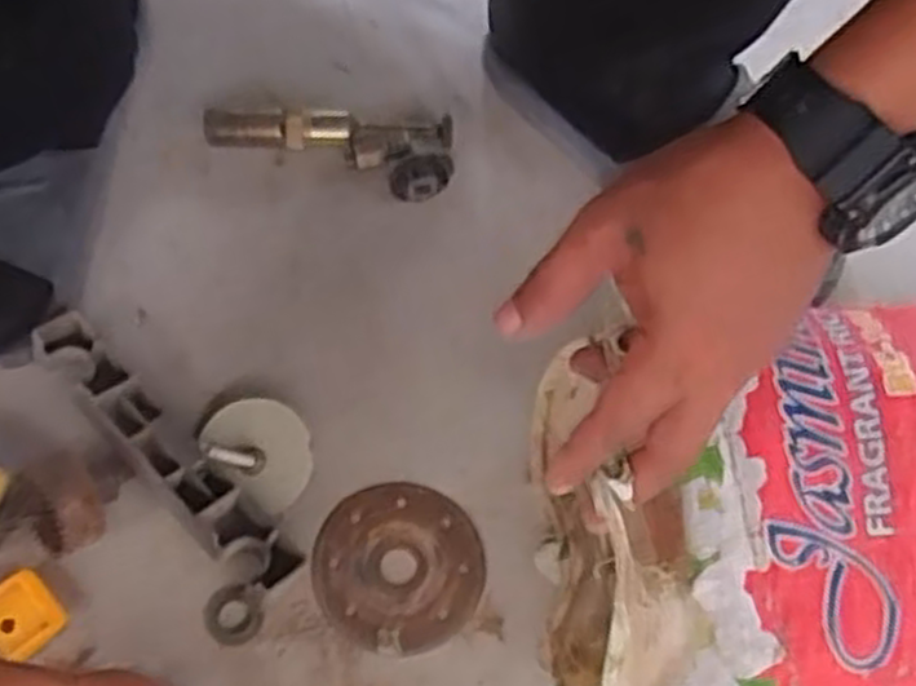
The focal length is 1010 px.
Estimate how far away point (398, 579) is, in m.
0.541
